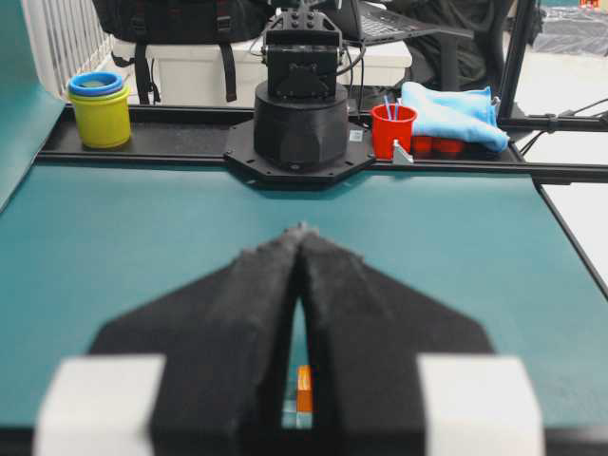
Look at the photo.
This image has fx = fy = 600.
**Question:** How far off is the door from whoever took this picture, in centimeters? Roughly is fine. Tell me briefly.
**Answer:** I don't see the door anywhere in the frame.

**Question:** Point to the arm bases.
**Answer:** (301, 115)

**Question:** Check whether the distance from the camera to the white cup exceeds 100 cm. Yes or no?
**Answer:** I can't find the white cup in this picture.

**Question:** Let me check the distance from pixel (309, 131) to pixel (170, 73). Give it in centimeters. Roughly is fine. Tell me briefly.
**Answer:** Roughly 82 cm.

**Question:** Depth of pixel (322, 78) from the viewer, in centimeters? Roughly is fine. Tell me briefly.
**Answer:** Maybe 51 cm.

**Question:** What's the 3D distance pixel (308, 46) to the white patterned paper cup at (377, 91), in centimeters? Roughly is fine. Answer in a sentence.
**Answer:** I'd need a view that shows the white patterned paper cup, and this one doesn't.

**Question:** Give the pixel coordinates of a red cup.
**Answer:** (393, 129)

